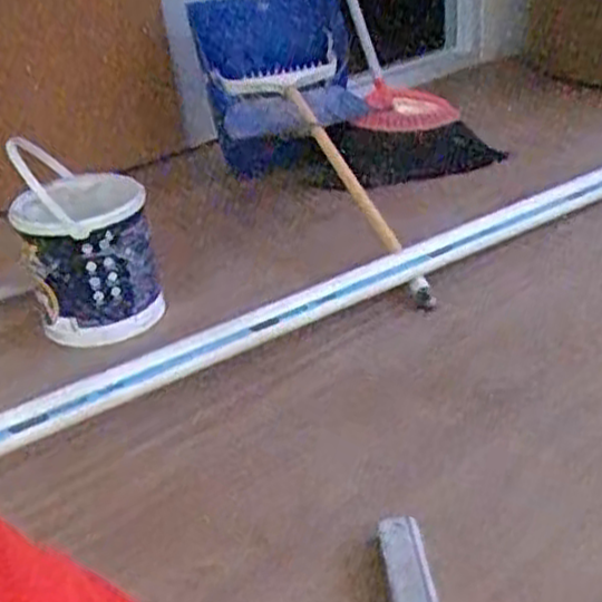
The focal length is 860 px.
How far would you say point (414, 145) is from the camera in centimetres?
166.6

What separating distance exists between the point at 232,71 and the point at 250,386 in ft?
2.152

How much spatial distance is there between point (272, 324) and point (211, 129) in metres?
0.590

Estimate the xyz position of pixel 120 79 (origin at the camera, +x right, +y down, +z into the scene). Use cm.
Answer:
(-33.1, -40.8, 163.3)

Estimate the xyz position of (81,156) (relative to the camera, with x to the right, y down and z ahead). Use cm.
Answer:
(-41.7, -27.5, 168.9)

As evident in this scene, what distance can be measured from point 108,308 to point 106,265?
0.055 metres

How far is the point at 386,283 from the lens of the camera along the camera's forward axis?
3.897 feet

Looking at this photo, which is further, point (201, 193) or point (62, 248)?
point (201, 193)

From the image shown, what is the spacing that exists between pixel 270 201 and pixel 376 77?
290mm

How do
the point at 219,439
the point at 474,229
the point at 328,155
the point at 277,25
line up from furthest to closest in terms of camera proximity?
the point at 277,25 → the point at 328,155 → the point at 474,229 → the point at 219,439

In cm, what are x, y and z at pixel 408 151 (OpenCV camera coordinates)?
(20.7, -28.7, 165.0)

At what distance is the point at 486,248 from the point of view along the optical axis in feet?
4.160

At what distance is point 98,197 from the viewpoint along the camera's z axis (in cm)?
115.6

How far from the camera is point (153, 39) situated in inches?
62.77

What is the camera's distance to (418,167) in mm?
1641

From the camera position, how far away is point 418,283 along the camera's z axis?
120.4cm

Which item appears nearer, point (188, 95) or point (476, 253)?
point (476, 253)

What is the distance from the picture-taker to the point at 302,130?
4.926 feet

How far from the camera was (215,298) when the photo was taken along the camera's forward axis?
165.5cm

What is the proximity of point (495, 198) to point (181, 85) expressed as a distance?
60.2cm

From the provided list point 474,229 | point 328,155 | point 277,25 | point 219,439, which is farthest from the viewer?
point 277,25

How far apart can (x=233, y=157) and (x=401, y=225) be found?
0.341 meters

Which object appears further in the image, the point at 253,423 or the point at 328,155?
the point at 328,155
